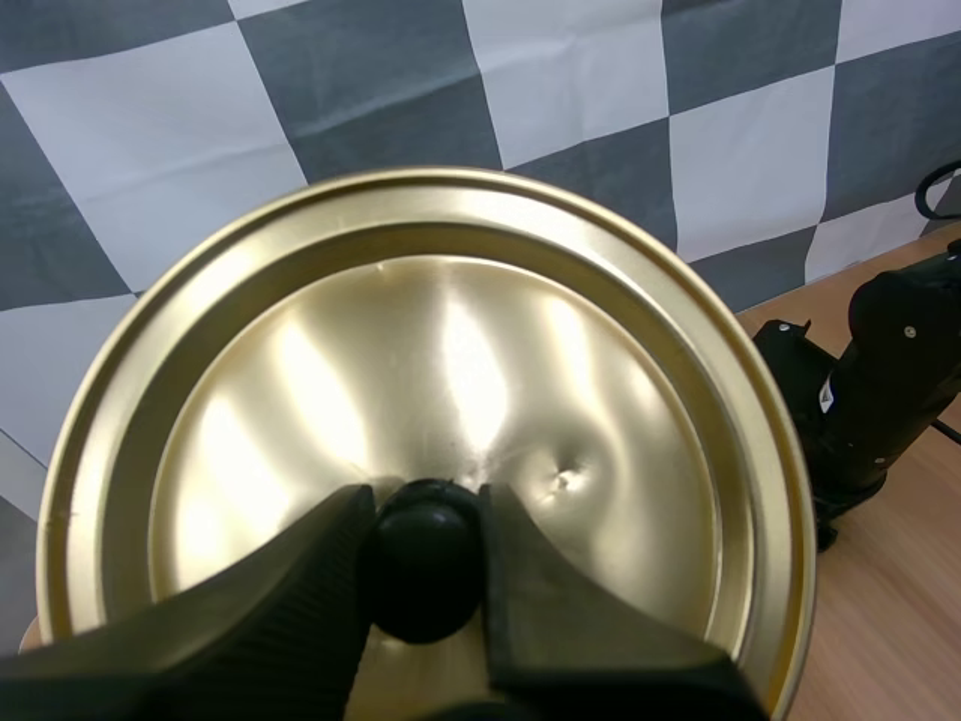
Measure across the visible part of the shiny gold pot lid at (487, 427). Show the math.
Actual size ≈ 17.4 cm
Endpoints: (81, 386), (801, 460)
Size in the image = √((801 - 81)² + (460 - 386)²) = 724 px
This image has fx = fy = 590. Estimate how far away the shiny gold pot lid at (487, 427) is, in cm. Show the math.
Distance = focal length · actual size / size in the image = 590 · 17.4 / 724 = 14.2 cm
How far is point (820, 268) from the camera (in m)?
0.653
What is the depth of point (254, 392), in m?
0.149
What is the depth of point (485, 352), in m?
0.150
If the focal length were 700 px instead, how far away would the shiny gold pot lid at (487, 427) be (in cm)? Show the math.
Distance = focal length · actual size / size in the image = 700 · 17.4 / 724 = 16.8 cm
